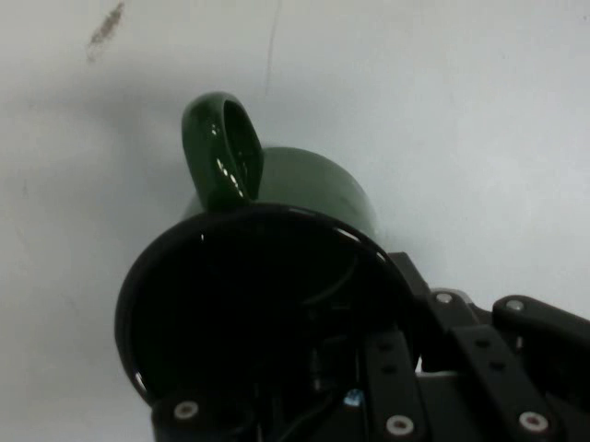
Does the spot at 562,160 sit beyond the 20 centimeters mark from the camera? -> Yes.
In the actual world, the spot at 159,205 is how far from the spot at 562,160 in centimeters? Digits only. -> 17.3
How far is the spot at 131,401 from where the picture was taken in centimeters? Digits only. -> 25.6
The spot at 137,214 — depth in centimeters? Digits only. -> 24.3
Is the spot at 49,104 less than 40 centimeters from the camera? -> Yes.
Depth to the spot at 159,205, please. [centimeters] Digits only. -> 24.3
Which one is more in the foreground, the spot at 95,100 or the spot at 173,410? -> spot at 173,410
